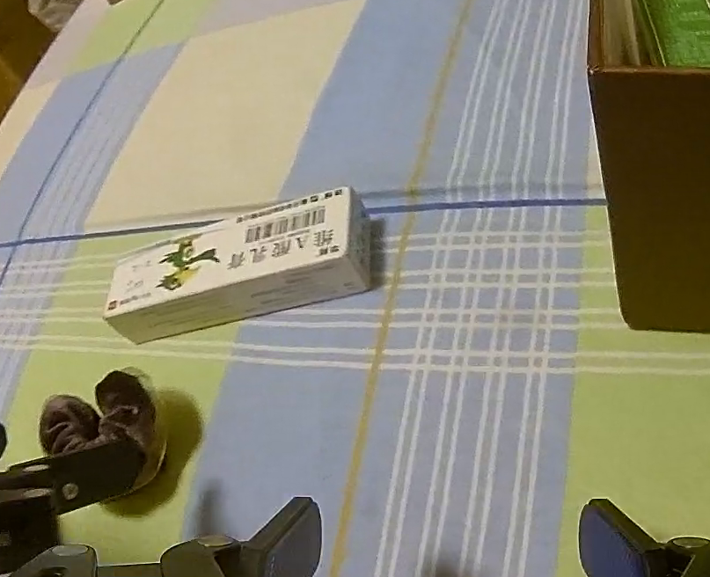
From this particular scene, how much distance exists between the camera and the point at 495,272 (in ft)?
0.832

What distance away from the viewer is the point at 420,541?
209mm

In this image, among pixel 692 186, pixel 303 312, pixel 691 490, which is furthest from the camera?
pixel 303 312

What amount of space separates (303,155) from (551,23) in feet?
0.484

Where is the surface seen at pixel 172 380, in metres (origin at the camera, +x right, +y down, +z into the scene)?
(-0.084, 0.040, 0.291)

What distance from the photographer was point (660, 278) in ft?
0.615

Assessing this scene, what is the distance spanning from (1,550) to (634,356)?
0.212 m

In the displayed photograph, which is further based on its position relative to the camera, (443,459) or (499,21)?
(499,21)

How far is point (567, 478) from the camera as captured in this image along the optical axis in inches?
7.89

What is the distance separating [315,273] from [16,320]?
223 mm

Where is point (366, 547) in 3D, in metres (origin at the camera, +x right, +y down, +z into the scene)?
(0.002, 0.089, 0.215)

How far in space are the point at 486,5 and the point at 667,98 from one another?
9.82 inches

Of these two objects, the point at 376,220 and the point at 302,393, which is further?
the point at 376,220

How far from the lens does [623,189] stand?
0.158 m

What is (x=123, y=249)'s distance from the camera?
1.171ft

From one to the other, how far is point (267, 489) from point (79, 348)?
0.496 feet

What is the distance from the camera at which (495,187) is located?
275mm

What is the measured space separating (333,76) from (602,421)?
24.5cm

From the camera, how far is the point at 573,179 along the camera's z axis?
26.2 cm

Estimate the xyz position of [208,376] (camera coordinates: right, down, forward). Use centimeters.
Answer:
(-6.5, 3.7, 28.3)

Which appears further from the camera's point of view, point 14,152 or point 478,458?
point 14,152

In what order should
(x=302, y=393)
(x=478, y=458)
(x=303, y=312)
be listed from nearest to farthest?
(x=478, y=458) → (x=302, y=393) → (x=303, y=312)

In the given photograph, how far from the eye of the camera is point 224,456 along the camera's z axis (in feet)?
0.848
